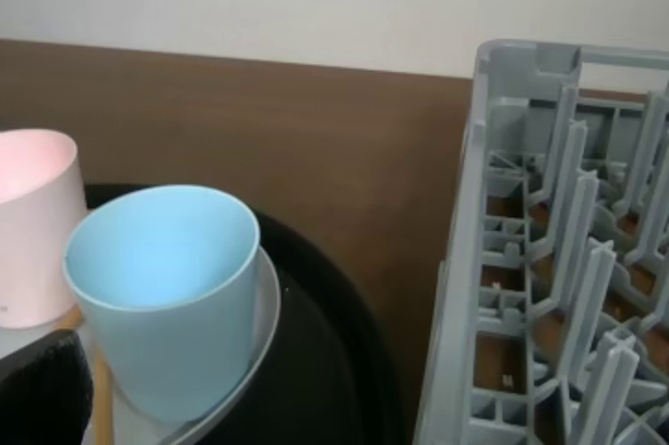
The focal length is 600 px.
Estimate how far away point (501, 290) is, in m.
0.32
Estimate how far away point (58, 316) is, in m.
0.31
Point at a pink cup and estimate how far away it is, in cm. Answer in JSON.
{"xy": [10, 228], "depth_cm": 27.0}
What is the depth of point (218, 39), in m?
0.66
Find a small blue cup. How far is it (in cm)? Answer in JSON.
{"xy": [161, 253], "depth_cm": 27.8}
